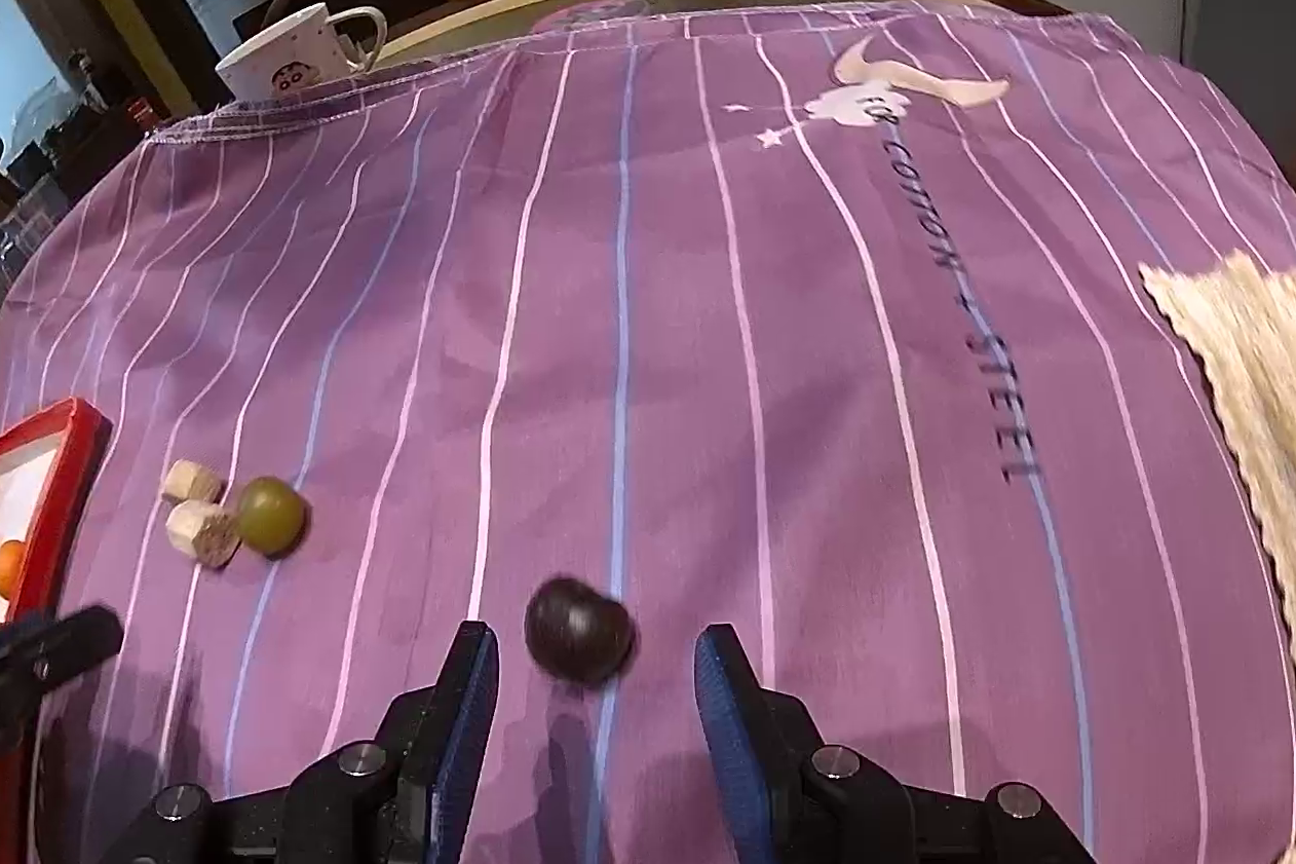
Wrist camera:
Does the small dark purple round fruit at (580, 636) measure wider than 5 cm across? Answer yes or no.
no
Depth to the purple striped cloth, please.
approx. 21.8 cm
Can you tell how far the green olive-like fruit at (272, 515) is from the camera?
approx. 19.8 cm
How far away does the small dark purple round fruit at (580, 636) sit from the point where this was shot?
approx. 15.0 cm
